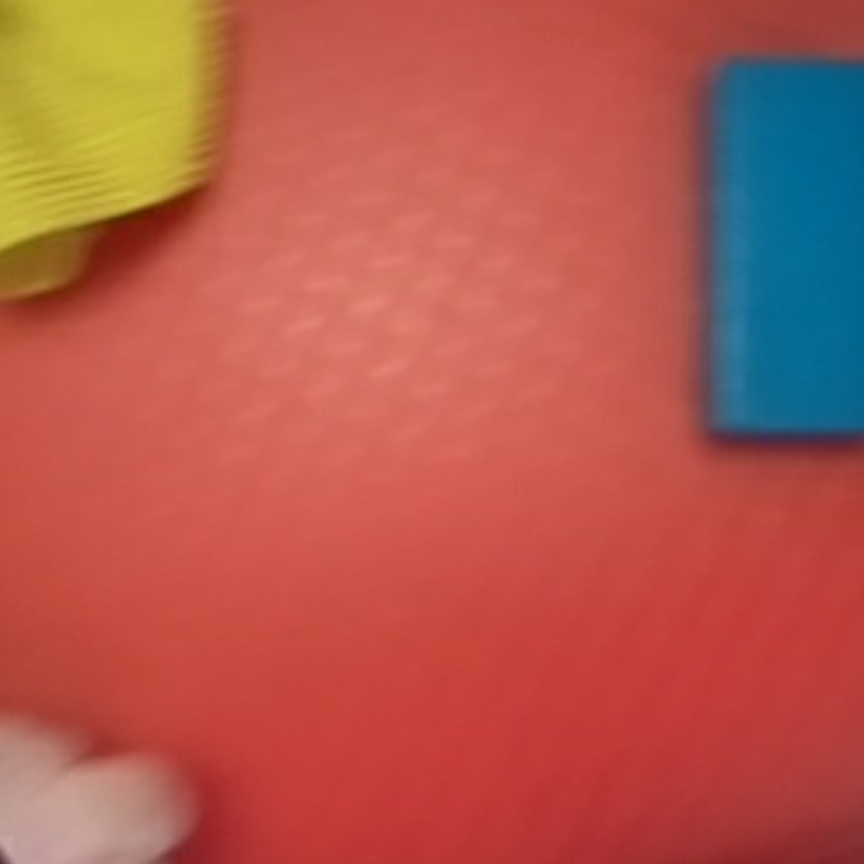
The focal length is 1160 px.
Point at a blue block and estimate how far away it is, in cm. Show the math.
Pixel: (799, 124)
Edges: (804, 61), (804, 435)
Size in pixels = 435 − 61 = 374 px
Physical size ≈ 6.3 cm
Distance = focal length × physical size / size in pixels = 1160 × 6.3 / 374 = 19.5 cm
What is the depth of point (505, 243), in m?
0.202
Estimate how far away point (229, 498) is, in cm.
20.0
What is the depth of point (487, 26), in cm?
20.4
